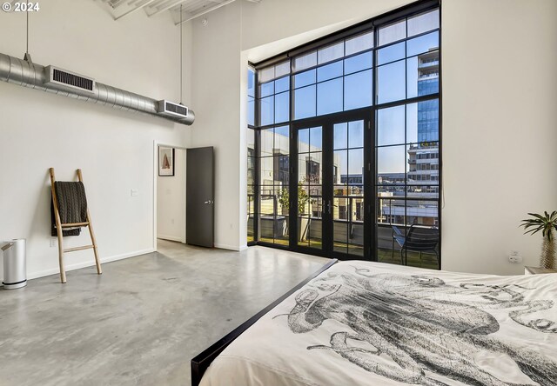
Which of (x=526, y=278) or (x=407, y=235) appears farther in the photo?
(x=407, y=235)

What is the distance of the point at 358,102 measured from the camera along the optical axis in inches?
181

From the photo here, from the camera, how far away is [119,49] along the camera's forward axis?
4.66 m

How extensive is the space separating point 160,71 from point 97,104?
1.46m

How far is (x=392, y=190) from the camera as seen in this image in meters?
4.22

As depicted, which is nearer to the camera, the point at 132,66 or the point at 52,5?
the point at 52,5

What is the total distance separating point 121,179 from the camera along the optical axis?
473 cm

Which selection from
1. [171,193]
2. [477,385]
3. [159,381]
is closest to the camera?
[477,385]

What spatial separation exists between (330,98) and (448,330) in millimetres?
4404

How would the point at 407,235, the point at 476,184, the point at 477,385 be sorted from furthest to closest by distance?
the point at 407,235
the point at 476,184
the point at 477,385

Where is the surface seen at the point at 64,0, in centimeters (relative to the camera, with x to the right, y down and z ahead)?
(-318, -287, 405)

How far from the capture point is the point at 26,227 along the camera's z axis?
3.71m

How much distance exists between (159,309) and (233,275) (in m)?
1.28

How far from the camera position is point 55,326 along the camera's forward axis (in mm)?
2449

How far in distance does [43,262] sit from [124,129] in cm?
236

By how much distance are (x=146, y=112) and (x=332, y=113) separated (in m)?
3.25

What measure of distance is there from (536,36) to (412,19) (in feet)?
5.27

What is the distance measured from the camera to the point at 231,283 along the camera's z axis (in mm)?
3590

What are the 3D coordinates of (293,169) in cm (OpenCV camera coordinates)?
(30, -45, 534)

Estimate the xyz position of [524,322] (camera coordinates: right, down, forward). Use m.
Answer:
(1.15, 0.60, 1.27)

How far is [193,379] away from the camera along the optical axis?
1063 mm

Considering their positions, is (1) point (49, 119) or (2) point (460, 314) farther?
(1) point (49, 119)

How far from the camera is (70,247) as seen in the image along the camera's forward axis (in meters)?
4.15
